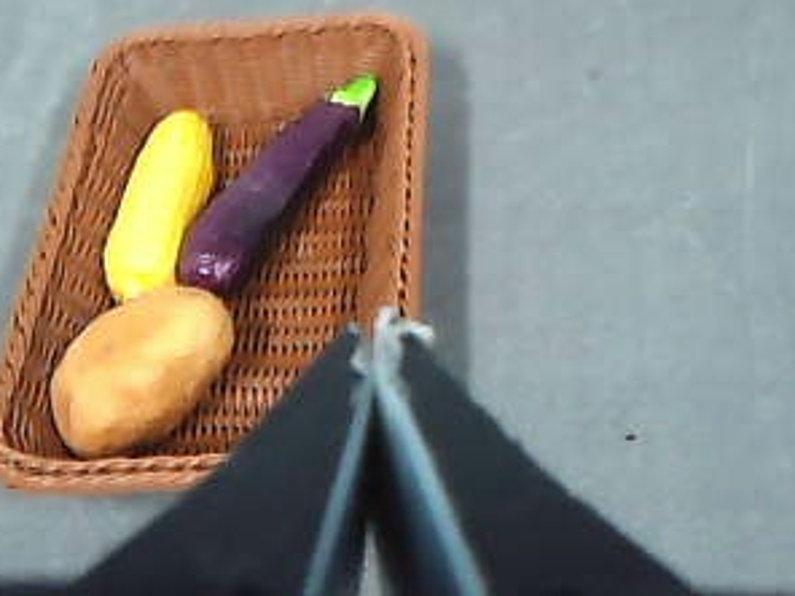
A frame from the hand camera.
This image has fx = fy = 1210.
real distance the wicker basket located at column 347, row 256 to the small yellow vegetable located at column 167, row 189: 0.100 m.
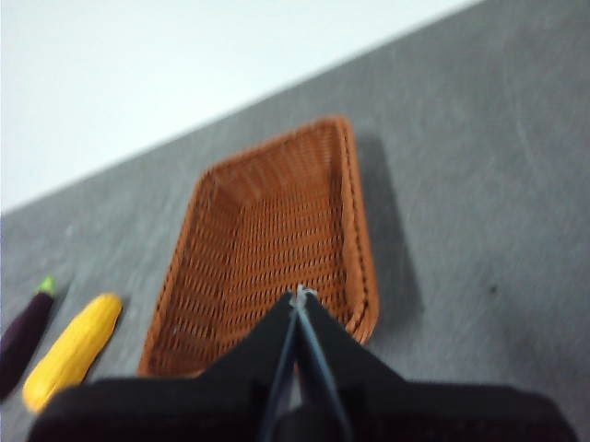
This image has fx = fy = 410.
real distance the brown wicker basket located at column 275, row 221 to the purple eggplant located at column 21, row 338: 0.349 m.
